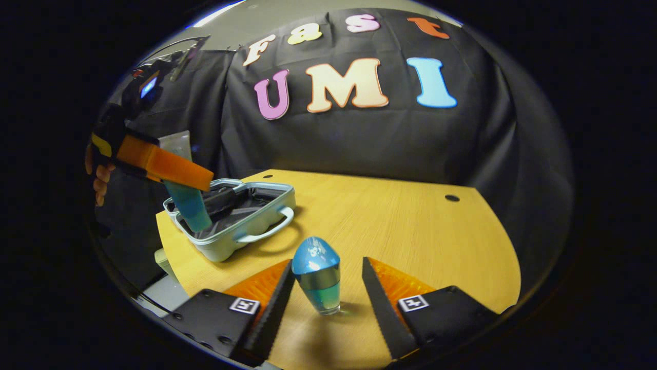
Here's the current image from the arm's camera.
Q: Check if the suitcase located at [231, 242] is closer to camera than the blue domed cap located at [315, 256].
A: No
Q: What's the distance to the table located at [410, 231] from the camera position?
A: Approx. 0.351 meters
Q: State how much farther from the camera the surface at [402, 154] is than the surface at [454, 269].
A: Approx. 0.423 meters
